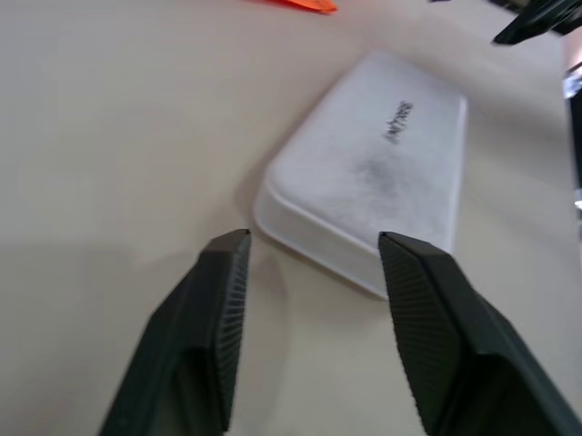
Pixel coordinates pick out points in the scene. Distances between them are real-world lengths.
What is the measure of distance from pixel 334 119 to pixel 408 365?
0.387ft

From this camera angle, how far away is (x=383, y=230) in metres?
0.128

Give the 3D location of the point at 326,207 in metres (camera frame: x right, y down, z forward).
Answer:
(0.012, -0.004, 0.129)

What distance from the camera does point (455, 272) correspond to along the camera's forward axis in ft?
0.234

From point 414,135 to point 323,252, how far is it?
0.274 ft

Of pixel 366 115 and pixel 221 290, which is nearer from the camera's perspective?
pixel 221 290

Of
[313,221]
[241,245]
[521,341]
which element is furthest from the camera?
[313,221]

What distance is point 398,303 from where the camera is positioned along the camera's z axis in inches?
3.39

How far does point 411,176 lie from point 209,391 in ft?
0.398

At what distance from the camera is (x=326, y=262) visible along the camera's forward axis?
13.7 cm

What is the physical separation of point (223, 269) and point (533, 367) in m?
0.059

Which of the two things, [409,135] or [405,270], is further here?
[409,135]

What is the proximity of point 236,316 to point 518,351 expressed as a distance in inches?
2.07

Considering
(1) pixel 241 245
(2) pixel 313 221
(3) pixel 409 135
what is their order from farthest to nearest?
1. (3) pixel 409 135
2. (2) pixel 313 221
3. (1) pixel 241 245

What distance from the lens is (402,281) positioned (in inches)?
3.32

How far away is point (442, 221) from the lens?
0.142m

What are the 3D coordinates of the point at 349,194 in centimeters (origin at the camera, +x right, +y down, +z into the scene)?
(2.2, -0.9, 13.6)

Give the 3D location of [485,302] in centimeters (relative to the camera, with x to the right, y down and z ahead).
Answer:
(3.6, 1.5, 6.6)

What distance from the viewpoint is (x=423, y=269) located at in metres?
0.073

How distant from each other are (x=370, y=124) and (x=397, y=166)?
2.9 centimetres

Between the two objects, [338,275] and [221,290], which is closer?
[221,290]

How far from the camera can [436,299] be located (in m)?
0.066

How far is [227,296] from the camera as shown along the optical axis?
0.069 metres
